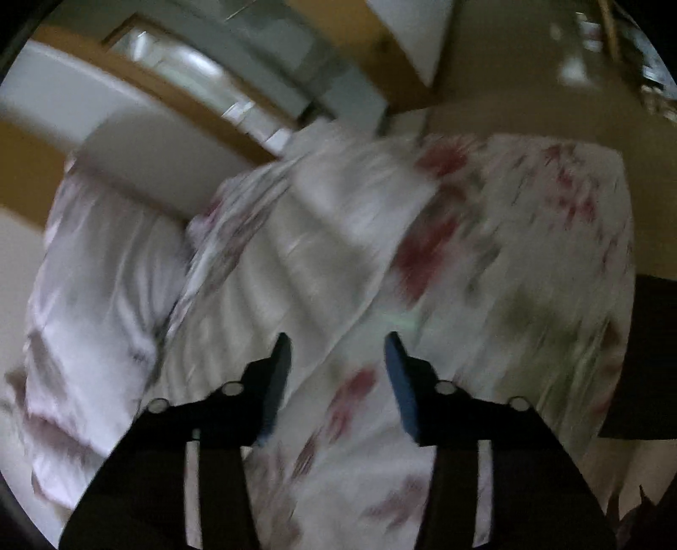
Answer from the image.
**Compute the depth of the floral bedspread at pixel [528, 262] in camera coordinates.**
~10.8 centimeters

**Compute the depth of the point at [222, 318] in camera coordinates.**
~25.4 centimeters

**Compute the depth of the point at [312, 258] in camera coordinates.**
~19.1 centimeters

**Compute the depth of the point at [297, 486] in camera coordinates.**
~12.9 centimeters

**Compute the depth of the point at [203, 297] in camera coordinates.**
~30.8 centimeters

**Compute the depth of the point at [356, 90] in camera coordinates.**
~96.9 centimeters

